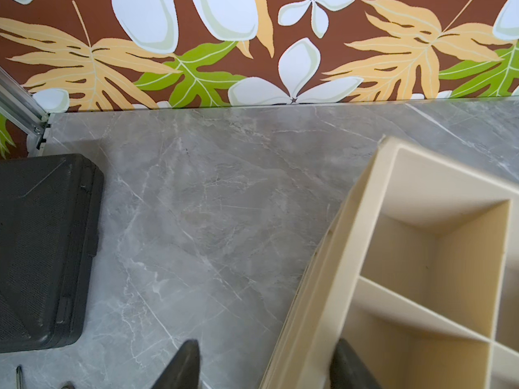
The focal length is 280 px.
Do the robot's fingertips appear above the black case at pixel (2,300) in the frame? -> No.
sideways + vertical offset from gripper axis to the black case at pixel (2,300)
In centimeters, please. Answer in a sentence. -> It's 29.4 centimeters left and 14.7 centimeters down in the gripper's frame.
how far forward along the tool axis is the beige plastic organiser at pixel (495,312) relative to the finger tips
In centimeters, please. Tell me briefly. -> 2.7 centimeters more.
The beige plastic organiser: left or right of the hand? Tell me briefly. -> Right, judging by the image.
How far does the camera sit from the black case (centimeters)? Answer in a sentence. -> It's about 31.2 centimeters away.
